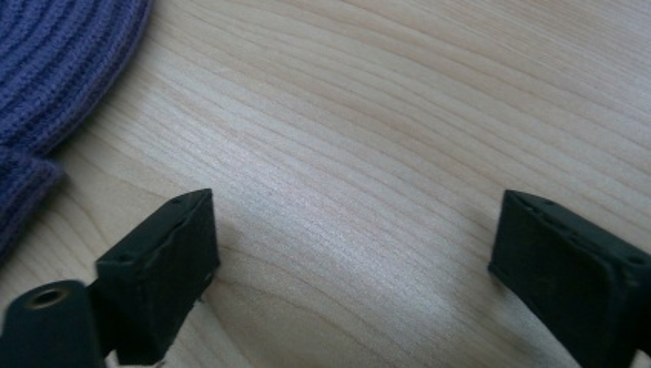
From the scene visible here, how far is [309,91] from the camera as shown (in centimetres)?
12.3

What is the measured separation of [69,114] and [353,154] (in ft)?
0.320

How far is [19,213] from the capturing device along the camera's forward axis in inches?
4.15

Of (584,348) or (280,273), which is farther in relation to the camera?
(280,273)

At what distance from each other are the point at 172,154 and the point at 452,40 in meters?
0.114

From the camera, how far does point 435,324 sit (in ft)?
0.313

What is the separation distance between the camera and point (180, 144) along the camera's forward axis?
116 mm

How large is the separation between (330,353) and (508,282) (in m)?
0.051

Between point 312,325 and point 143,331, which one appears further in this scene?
point 312,325

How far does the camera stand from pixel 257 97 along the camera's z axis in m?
0.122

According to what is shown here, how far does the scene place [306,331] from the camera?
0.095 meters

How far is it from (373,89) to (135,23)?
9.5 cm

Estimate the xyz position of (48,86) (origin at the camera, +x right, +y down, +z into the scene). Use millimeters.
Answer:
(-92, -32, 110)

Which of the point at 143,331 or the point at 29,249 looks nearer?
the point at 143,331

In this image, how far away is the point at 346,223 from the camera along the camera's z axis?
106mm

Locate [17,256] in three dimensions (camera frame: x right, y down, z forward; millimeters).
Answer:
(-97, 23, 104)

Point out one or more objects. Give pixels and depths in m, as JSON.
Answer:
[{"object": "hat", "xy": [54, 85], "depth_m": 0.111}]

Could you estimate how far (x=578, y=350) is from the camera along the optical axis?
0.209 ft
